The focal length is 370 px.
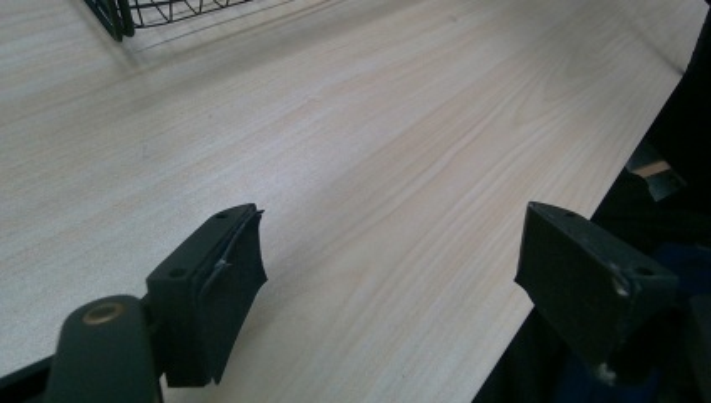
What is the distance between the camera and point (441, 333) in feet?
0.517

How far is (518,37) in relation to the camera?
259mm

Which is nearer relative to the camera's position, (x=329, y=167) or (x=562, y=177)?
(x=329, y=167)

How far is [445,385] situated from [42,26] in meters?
0.215

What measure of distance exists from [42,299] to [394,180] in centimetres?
13.9

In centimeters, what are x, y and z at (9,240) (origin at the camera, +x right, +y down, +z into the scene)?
(-11.0, 1.2, 11.5)

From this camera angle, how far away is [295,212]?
15.3cm

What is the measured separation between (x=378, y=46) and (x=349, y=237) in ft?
0.375

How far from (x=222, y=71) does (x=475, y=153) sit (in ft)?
0.449

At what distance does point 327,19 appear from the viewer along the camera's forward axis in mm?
198

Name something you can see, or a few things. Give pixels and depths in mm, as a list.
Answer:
- basket (118,15): 143 mm

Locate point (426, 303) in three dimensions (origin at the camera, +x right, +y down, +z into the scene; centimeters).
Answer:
(3.1, 4.5, 16.0)

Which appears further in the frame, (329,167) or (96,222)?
(329,167)

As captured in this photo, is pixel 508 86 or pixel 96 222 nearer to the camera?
pixel 96 222

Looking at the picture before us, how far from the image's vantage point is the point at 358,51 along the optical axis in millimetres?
198

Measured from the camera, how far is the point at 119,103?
14.2 centimetres

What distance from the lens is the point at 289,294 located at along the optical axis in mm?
140

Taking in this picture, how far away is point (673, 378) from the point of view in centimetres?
5.9
